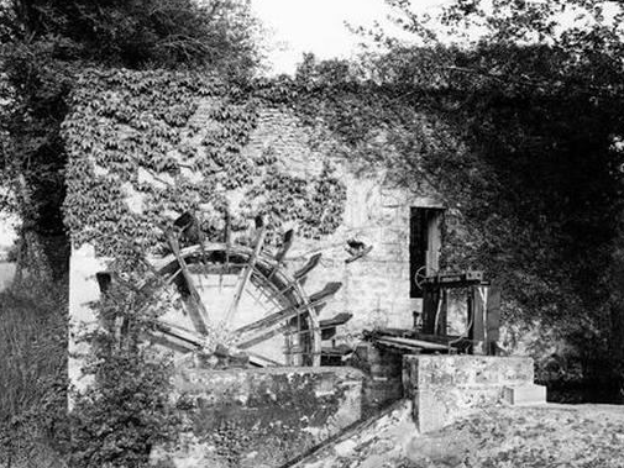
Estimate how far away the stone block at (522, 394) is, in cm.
529.3
